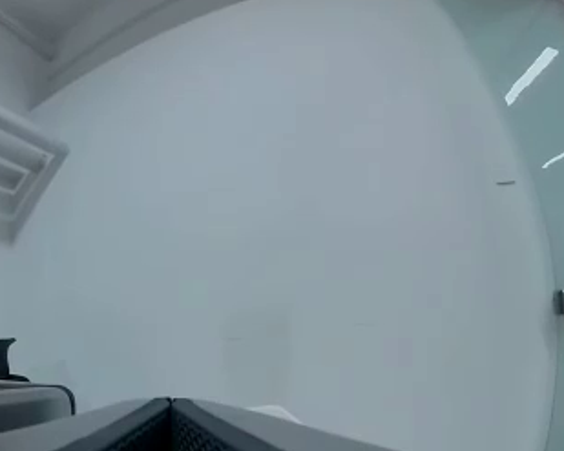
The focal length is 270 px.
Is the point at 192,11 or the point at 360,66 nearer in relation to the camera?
the point at 360,66

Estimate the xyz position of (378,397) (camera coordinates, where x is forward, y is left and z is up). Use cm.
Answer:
(86.2, -35.6, -54.6)

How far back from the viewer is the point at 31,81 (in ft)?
4.216

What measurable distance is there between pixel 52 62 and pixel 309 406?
2608mm

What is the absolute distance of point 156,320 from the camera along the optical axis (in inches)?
37.18

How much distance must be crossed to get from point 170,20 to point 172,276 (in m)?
1.544

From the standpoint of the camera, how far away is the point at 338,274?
95.1 centimetres

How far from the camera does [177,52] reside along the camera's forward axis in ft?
3.870

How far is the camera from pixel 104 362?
2.991ft

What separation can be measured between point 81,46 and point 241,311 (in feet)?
6.734

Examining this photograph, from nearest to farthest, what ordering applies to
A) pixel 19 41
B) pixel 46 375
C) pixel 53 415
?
pixel 53 415
pixel 46 375
pixel 19 41

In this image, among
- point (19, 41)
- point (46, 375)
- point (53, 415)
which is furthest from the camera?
point (19, 41)

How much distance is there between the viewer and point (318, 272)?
3.133 ft

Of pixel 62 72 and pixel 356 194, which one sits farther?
pixel 62 72

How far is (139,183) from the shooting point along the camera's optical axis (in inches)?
41.60

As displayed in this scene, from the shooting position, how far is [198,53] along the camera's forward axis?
3.827 ft

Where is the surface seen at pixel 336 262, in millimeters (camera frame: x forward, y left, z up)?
(959, -184, -118)

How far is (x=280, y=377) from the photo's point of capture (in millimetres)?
889

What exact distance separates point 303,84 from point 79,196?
1.111 meters

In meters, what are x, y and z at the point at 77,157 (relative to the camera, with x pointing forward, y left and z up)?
(1.109, 0.978, 0.376)

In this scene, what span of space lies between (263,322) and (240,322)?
0.275ft

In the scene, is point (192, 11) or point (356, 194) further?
point (192, 11)

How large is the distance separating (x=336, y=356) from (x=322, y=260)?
1.058 ft
